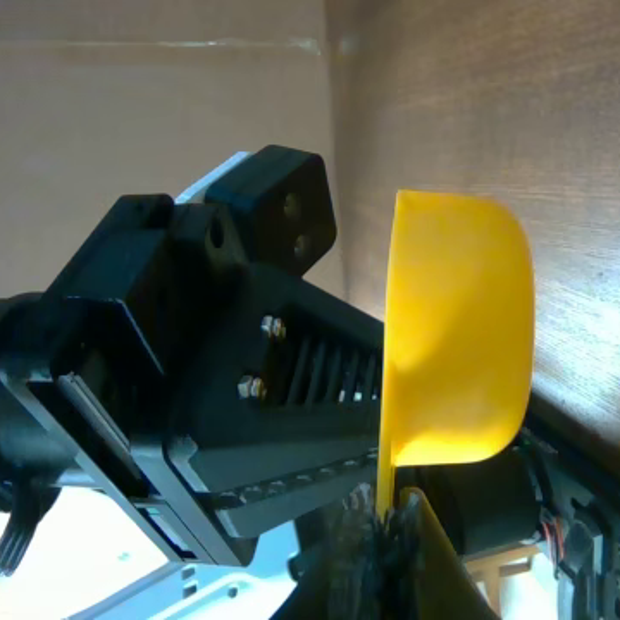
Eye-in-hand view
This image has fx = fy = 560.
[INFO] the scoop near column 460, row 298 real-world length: 5.3 centimetres
